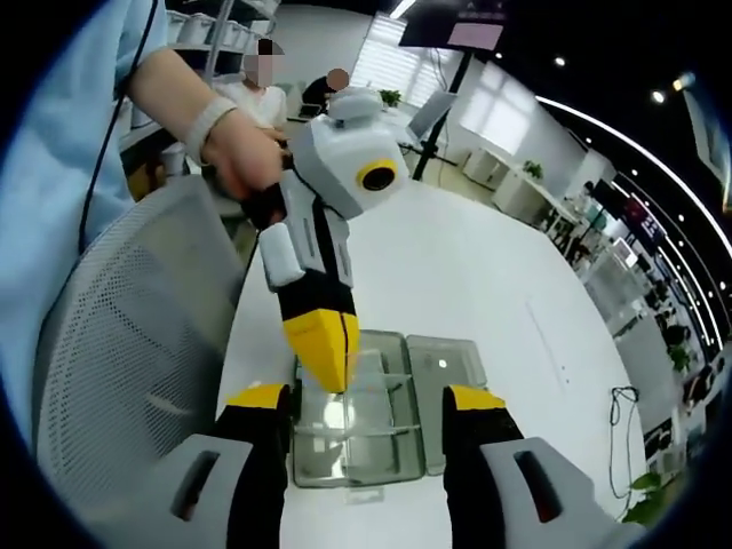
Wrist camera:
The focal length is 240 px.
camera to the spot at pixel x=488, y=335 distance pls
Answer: 37.0 centimeters
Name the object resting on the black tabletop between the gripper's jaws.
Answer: The tabletop is white; a clear compartment container is on it.
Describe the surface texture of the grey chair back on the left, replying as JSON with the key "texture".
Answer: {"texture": "mesh with many small holes"}
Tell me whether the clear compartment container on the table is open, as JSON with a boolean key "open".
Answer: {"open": true}
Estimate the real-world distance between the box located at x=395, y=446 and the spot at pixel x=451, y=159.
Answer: 509.5 centimeters
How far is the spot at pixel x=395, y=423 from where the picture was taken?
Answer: 23.0 centimeters
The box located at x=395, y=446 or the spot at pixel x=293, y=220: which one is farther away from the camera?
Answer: the box located at x=395, y=446
